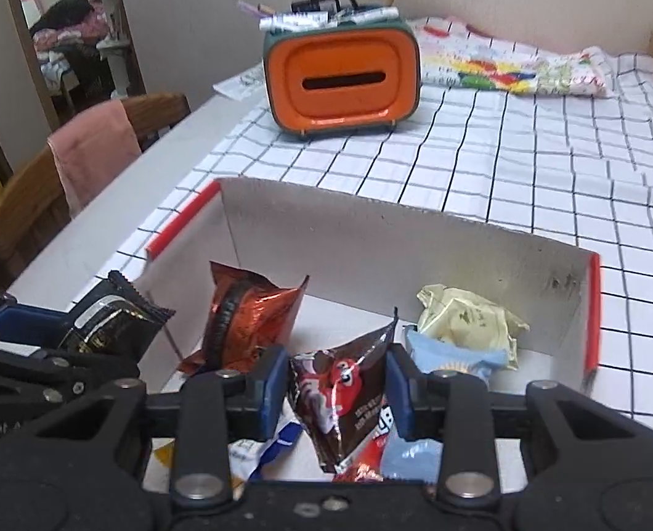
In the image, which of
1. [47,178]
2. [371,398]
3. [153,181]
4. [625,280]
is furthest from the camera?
[47,178]

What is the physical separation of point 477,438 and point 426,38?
2.632ft

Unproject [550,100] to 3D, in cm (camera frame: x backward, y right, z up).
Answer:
(-61.2, 34.3, 25.0)

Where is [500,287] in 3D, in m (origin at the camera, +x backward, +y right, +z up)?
(-0.294, 0.117, -0.016)

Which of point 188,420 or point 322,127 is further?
point 322,127

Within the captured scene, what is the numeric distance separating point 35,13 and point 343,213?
4.24 m

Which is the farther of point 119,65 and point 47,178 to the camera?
point 119,65

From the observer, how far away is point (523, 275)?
0.28m

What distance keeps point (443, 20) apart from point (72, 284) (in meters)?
0.80

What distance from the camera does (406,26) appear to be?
0.49m

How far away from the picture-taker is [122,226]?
492 millimetres

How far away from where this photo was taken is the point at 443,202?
467 millimetres

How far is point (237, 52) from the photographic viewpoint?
39.74 inches

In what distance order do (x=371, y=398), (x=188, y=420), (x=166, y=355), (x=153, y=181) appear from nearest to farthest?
(x=188, y=420), (x=371, y=398), (x=166, y=355), (x=153, y=181)

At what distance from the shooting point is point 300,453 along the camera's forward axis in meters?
0.29

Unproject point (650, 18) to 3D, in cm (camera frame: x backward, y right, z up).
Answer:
(-62.5, 62.6, 47.2)

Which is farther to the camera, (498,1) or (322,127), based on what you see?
(498,1)

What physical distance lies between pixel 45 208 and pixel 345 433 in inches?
27.08

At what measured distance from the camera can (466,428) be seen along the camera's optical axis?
0.07 m

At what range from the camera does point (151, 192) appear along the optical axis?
53.5 centimetres

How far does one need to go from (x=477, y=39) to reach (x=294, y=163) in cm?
51.2

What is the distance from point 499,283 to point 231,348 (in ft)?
0.60

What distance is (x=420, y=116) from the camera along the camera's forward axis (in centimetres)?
60.6
